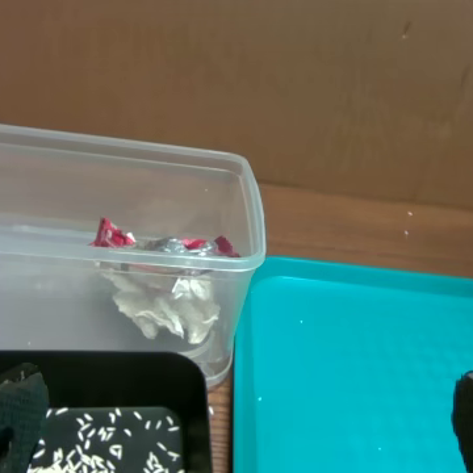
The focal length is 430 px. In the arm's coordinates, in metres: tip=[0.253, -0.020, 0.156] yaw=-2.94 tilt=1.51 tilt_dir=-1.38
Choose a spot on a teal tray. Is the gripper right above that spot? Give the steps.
Teal tray: at (363, 339)
Going straight down, the gripper lands: below the image
Gap right in the image ~ 0.124 m
Gap up in the image ~ 0.209 m
Image right, in the arm's axes = (cos(yaw), sin(yaw)) = (cos(-2.94), sin(-2.94)) = (-0.980, -0.200)
Image up, in the arm's axes = (-sin(yaw), cos(yaw)) = (0.200, -0.980)
Move = gap right * image right + gap up * image up = 0.124 * (-0.980, -0.200) + 0.209 * (0.200, -0.980) = (-0.080, -0.230) m
Goal = tip + move = (0.253, -0.020) + (-0.080, -0.230) = (0.173, -0.250) m
Length of the move = sqrt((-0.080)**2 + (-0.230)**2) = 0.244 m
Lined up (within 0.02 m)? 0.244 >= 0.02, so no
